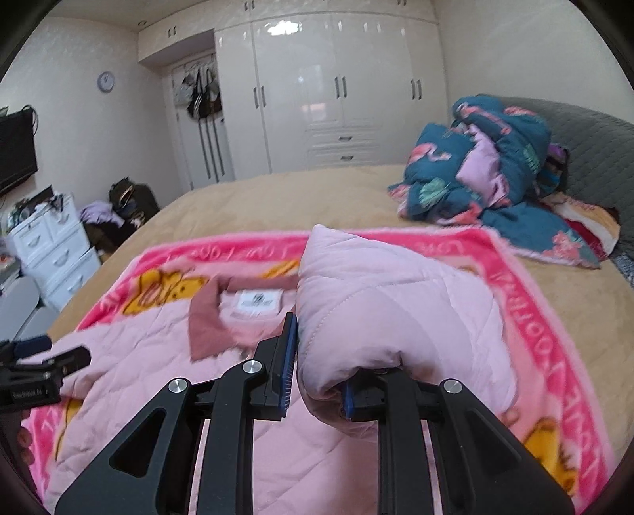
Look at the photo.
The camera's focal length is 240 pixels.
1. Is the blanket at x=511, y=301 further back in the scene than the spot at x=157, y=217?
no
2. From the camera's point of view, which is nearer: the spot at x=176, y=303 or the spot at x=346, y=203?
the spot at x=176, y=303
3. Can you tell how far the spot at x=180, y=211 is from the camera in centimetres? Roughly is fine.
107 centimeters
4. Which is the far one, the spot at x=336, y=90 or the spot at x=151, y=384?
the spot at x=336, y=90
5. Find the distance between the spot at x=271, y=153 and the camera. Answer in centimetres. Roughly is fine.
230 centimeters
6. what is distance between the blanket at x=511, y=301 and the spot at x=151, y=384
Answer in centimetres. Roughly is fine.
64 centimeters
